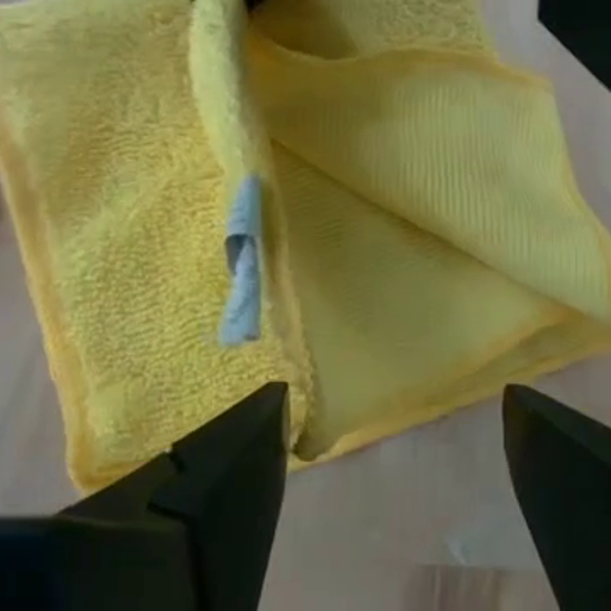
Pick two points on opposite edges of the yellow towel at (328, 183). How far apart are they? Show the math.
Actual size ≈ 16.3 cm
Opposite edges: (27, 268), (556, 119)
Size in pixels = sqrt((556 - 27)^2 + (268 - 119)^2) = 550 px
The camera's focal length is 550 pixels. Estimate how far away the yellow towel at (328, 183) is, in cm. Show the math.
Depth = focal length * actual size / size in pixels = 550 * 16.3 / 550 = 16.3 cm
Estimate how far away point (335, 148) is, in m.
0.162
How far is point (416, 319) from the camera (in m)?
0.163
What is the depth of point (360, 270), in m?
0.163
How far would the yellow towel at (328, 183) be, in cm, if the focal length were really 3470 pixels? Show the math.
Depth = focal length * actual size / size in pixels = 3470 * 16.3 / 550 = 102.8 cm
